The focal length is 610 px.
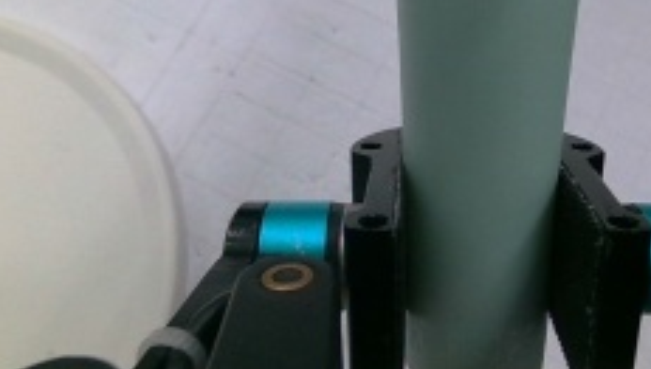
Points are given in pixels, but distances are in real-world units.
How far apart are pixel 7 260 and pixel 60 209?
24 millimetres

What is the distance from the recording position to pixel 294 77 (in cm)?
26.4

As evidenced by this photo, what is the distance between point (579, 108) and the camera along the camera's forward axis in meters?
0.257

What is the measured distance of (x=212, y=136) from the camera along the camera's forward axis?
25.8 cm

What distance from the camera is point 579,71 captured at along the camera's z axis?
0.261 meters

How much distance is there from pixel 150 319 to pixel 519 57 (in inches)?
7.76

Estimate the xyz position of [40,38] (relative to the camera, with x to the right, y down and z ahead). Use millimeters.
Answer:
(-112, -59, 259)

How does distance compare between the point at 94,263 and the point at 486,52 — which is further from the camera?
the point at 94,263

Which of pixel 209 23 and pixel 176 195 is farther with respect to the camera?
pixel 209 23

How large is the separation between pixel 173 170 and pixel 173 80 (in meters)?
0.039

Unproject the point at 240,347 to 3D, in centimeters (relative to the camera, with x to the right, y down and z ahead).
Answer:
(-0.8, 1.6, 6.3)

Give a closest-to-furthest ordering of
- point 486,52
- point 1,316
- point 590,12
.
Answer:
1. point 486,52
2. point 1,316
3. point 590,12

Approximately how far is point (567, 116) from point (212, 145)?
0.152 m

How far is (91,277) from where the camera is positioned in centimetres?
23.6

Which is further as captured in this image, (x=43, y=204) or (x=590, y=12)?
(x=590, y=12)

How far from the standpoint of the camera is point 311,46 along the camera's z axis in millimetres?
267

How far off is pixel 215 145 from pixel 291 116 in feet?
0.107

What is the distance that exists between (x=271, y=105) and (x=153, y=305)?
9.0cm

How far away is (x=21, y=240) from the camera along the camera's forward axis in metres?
0.240

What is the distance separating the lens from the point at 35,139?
249 mm

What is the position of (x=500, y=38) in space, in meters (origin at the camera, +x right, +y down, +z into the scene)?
(0.018, -0.015, 0.062)

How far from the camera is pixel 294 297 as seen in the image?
69 millimetres

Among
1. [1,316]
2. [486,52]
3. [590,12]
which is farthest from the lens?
[590,12]
